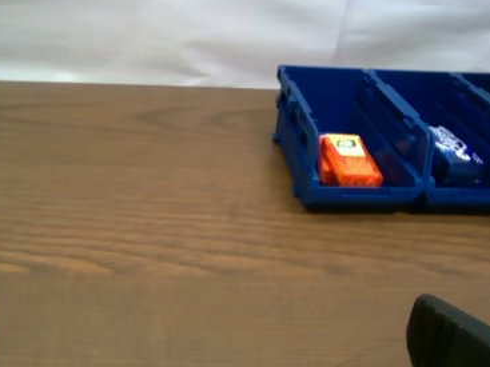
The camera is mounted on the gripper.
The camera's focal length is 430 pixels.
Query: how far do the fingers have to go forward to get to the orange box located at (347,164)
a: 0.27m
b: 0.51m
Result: a
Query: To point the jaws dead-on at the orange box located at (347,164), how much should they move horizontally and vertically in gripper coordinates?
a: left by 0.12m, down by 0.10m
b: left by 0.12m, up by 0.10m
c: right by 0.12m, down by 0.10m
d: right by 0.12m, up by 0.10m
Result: c
